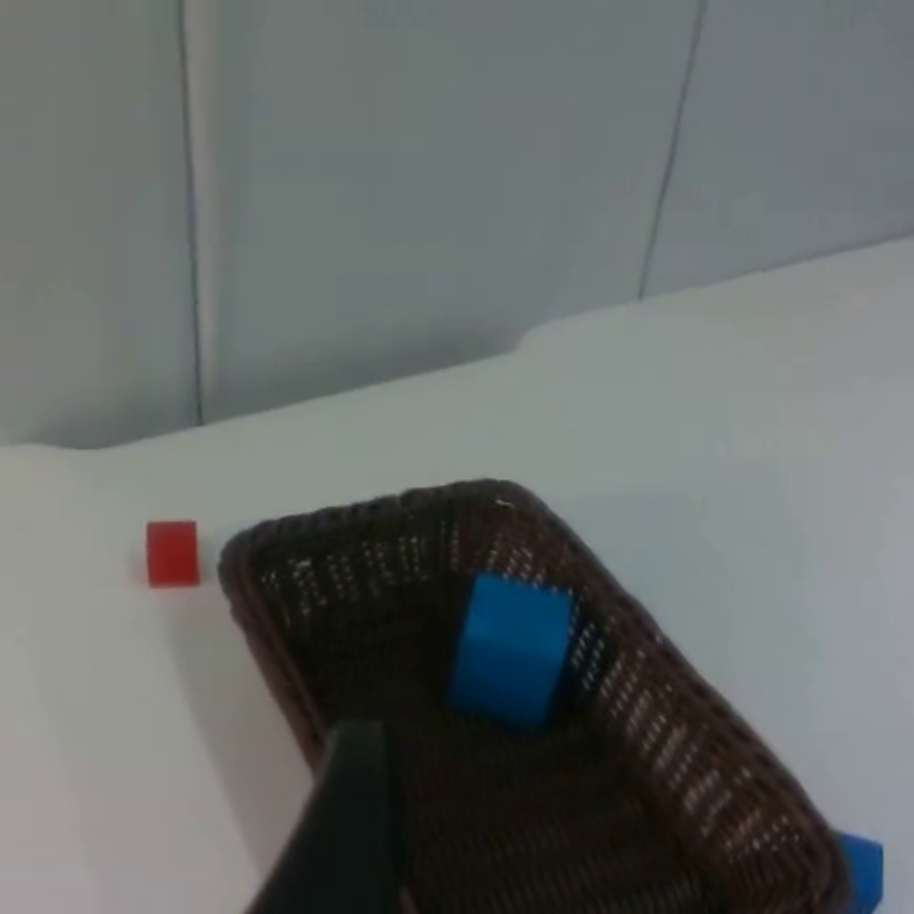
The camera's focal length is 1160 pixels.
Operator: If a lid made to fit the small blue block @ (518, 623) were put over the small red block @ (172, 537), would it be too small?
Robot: no
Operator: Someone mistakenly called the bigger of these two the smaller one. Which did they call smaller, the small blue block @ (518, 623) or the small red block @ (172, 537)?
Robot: the small blue block
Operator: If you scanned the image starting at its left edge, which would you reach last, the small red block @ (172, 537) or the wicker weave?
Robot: the wicker weave
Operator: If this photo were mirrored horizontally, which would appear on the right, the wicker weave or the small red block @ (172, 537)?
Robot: the small red block
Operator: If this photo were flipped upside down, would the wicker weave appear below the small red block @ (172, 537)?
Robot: no
